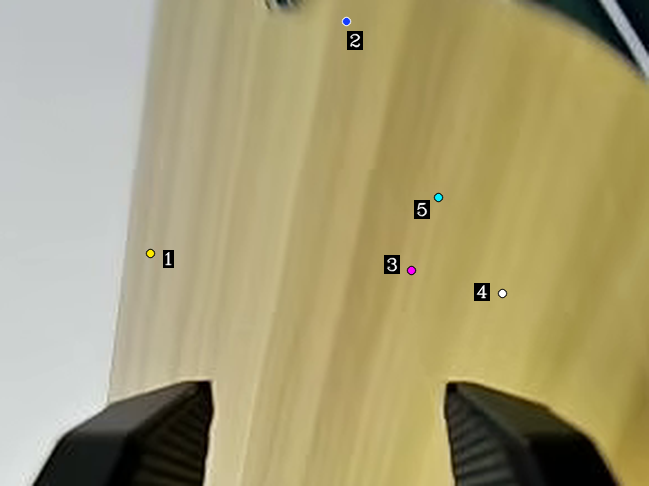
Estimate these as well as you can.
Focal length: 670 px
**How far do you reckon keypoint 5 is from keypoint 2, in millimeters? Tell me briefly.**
Best guess: 104 mm.

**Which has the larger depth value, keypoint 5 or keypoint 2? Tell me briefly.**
Probably keypoint 2.

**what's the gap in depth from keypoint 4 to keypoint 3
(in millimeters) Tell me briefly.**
41 mm farther.

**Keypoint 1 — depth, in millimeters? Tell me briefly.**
That's 605 mm.

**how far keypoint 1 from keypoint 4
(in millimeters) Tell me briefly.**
About 468 mm apart.

